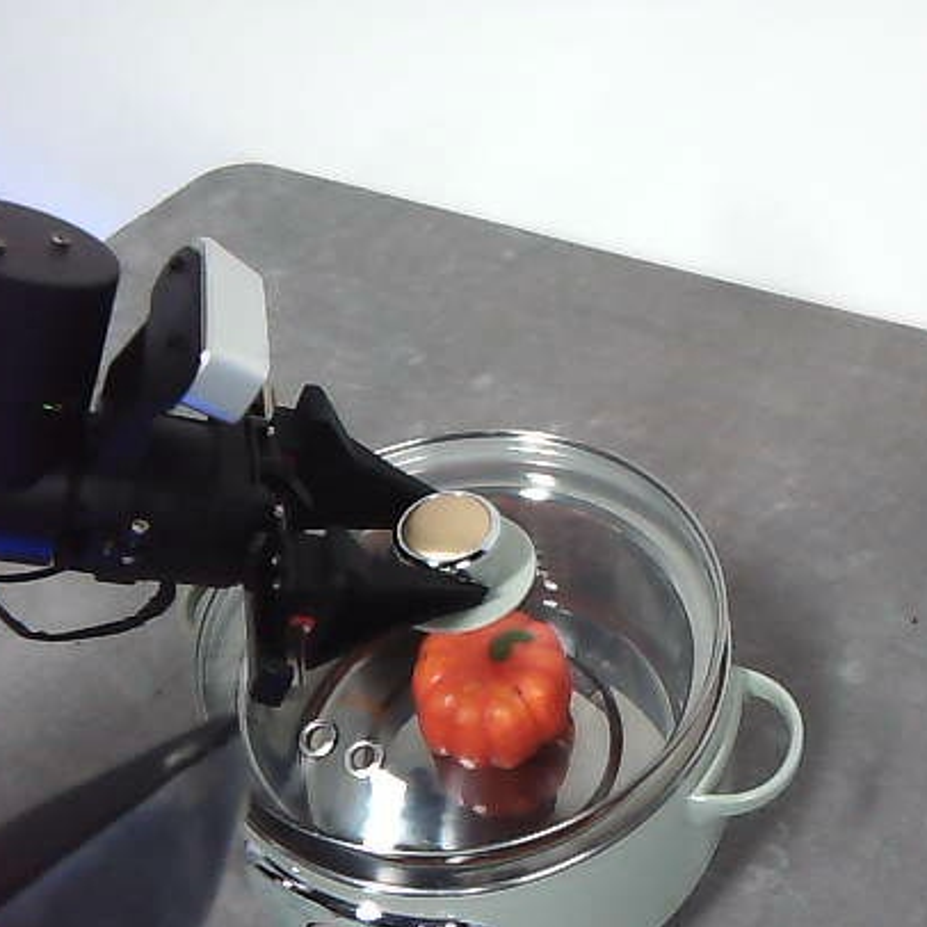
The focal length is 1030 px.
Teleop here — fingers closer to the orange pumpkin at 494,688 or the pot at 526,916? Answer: The pot.
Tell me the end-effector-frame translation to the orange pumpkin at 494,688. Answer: 53 mm left, 165 mm down and 310 mm forward.
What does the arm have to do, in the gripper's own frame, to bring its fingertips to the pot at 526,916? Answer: 32 mm left, 211 mm down and 210 mm forward.
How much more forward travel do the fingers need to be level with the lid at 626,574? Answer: 380 mm.
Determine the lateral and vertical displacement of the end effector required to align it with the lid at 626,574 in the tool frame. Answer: 10 mm right and 136 mm down.
